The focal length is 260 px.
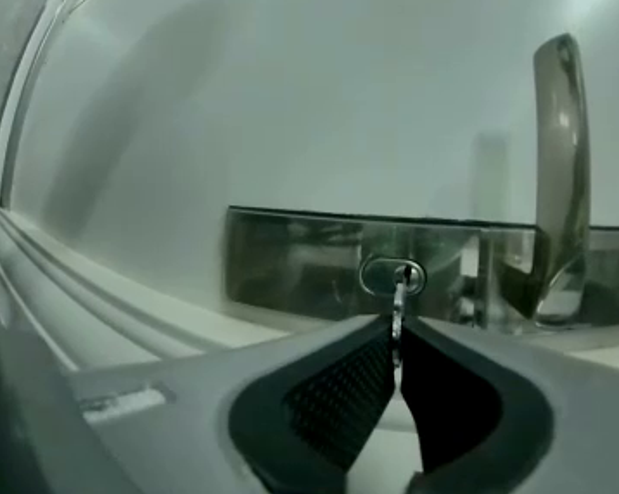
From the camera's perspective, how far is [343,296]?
0.168 meters

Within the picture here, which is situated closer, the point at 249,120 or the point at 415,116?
the point at 415,116

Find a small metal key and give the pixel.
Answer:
[398, 308]

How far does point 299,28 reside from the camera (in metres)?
0.173

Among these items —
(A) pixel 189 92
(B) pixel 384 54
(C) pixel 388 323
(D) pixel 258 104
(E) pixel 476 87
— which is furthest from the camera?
(A) pixel 189 92

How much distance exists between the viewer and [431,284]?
144 millimetres

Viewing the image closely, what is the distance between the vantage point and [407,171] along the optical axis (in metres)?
0.148

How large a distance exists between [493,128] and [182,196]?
0.803 ft

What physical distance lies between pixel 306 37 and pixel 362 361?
0.221 m

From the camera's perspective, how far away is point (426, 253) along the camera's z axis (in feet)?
0.472

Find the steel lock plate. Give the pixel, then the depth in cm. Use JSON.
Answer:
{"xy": [293, 258], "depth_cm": 17.9}

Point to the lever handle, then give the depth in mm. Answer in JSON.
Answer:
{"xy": [559, 166], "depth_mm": 66}

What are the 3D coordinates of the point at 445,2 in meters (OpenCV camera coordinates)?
(0.090, -0.184, 0.122)

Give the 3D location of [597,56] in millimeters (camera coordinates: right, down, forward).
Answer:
(201, -132, 77)

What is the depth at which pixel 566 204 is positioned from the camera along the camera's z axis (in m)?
0.066

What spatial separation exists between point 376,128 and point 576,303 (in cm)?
14.8

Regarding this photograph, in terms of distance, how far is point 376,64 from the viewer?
15.0 cm

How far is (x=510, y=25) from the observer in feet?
0.341

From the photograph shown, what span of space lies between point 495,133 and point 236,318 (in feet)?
0.725

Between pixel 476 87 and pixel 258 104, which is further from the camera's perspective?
pixel 258 104
